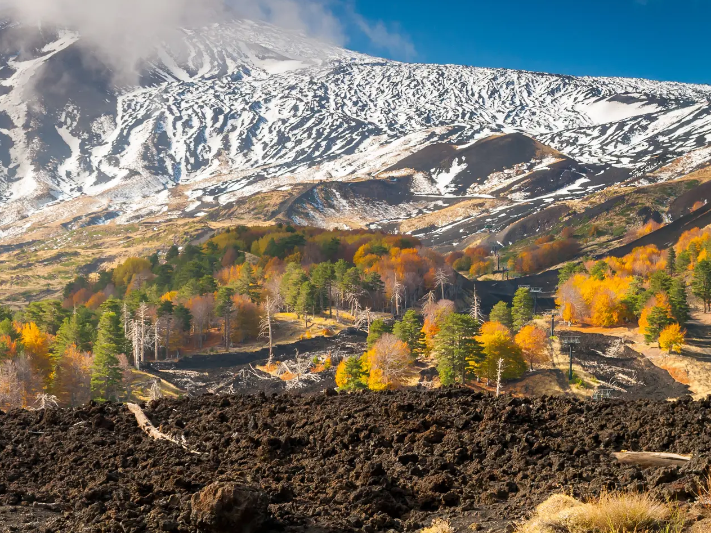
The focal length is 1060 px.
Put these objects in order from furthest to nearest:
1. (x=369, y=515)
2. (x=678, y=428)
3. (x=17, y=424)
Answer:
1. (x=17, y=424)
2. (x=678, y=428)
3. (x=369, y=515)

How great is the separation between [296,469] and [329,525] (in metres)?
3.51

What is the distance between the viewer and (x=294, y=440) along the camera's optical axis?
21.3 m

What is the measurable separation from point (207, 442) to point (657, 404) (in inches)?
375

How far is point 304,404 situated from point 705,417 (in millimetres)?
9418

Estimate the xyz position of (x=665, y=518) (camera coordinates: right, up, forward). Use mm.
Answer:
(4013, -3249, 13289)

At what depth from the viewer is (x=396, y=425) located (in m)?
21.4

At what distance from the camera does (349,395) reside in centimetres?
2583

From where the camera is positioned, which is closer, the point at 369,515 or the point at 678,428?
the point at 369,515

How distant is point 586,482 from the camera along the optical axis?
1635cm

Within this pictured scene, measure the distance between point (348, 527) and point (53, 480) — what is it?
7175 mm

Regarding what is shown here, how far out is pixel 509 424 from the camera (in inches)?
830

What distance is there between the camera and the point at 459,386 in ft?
83.8

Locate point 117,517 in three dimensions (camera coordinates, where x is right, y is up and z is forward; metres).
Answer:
(-3.59, -3.87, 16.90)

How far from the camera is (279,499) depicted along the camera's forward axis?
17050 millimetres

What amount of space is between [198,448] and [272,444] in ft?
6.25

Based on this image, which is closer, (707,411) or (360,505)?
(360,505)

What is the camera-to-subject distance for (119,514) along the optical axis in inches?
669

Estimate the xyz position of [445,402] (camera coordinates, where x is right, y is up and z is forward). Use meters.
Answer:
(2.08, -3.05, 23.71)

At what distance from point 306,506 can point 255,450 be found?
13.6ft

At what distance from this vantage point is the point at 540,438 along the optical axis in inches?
776

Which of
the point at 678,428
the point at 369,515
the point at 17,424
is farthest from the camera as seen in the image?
the point at 17,424
